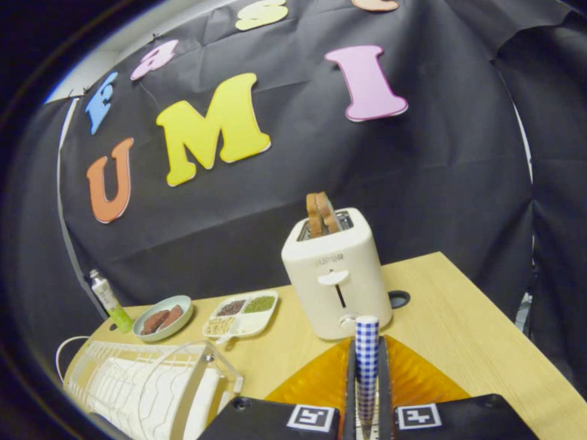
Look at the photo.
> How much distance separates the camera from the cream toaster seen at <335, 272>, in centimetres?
26.1 cm
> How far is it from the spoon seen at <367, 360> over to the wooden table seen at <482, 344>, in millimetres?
209 mm
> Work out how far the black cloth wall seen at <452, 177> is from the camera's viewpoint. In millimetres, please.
512 mm
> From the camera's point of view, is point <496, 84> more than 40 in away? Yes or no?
no
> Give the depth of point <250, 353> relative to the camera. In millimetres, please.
332 mm
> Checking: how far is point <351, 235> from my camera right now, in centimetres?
26.8 cm
